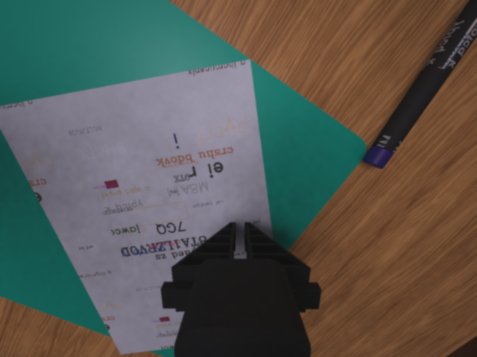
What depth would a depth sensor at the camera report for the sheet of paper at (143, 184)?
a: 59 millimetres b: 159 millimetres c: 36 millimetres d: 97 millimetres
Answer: b
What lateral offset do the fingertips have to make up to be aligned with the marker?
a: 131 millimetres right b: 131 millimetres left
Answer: a
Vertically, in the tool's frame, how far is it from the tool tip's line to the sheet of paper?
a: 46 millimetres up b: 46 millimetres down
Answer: a
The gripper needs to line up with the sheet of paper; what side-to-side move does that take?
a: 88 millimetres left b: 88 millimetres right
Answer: a
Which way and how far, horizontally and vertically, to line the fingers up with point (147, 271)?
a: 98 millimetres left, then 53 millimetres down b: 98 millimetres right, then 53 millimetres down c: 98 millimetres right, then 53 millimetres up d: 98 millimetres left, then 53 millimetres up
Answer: a
